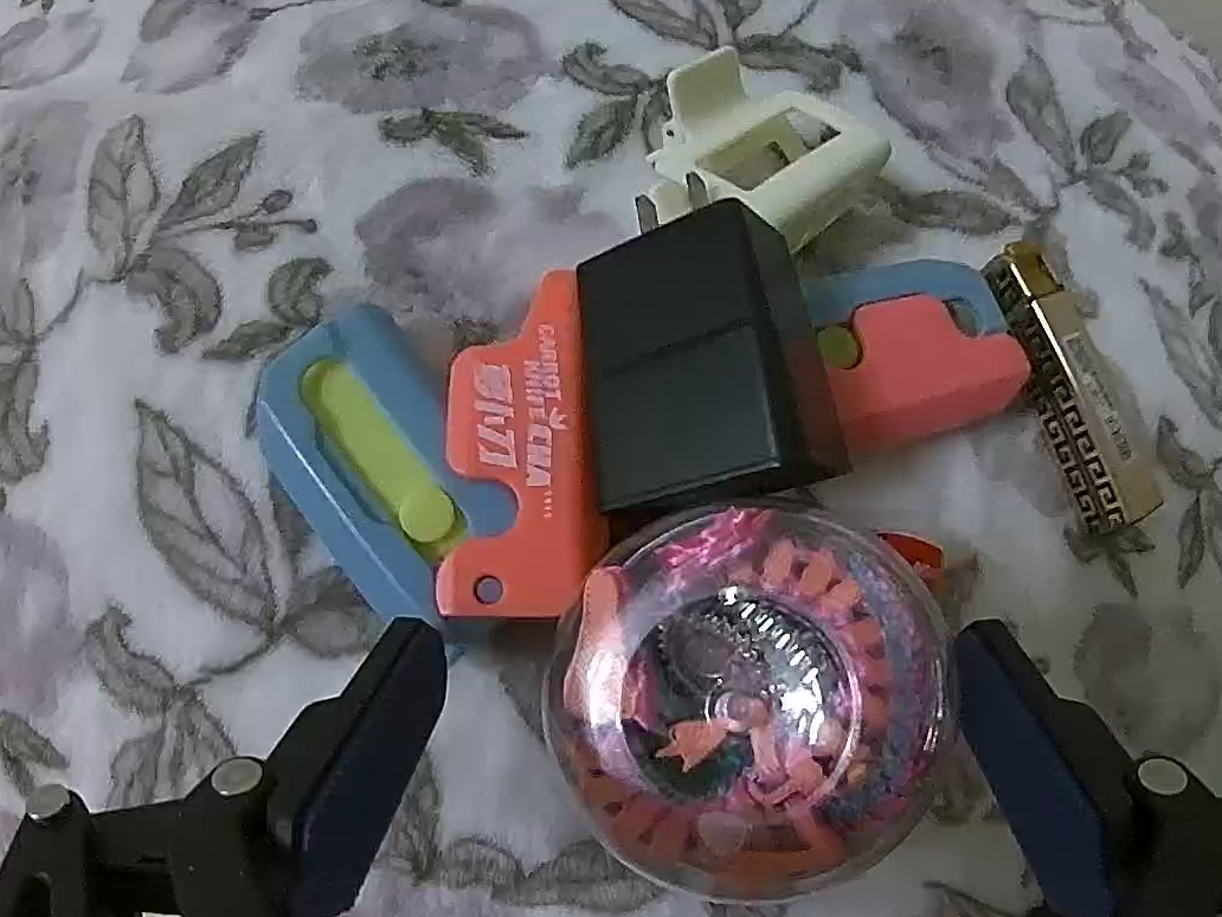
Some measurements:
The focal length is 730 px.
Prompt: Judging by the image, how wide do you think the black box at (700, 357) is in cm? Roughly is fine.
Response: 4 centimeters

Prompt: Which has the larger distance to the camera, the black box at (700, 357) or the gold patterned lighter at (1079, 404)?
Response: The gold patterned lighter

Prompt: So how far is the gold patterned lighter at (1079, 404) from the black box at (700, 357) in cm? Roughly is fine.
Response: 11 centimeters

